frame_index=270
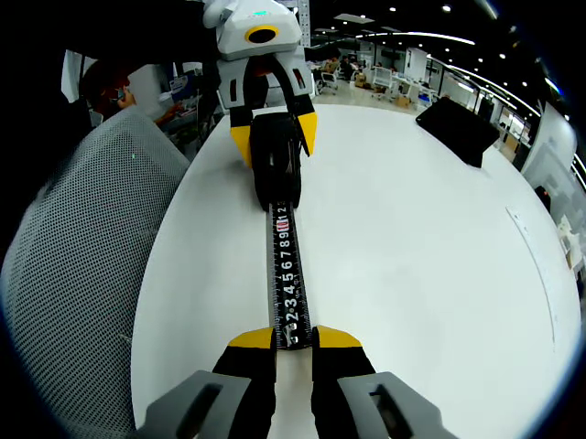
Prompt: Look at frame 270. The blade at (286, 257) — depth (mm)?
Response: 152

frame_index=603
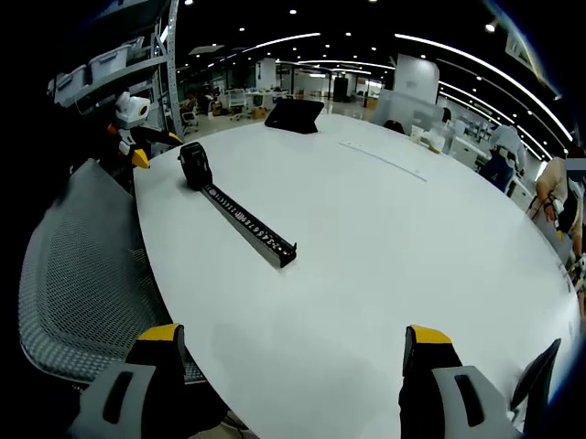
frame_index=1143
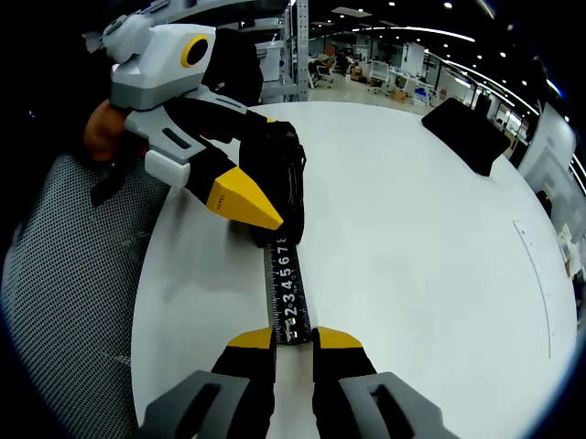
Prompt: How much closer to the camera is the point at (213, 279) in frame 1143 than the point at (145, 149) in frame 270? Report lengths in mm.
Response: 62

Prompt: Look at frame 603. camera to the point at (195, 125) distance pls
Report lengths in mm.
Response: 3409

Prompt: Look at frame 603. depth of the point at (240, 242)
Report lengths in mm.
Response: 238

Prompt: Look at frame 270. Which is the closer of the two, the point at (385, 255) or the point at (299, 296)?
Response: point at (299, 296)

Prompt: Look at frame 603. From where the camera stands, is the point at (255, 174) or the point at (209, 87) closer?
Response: point at (255, 174)

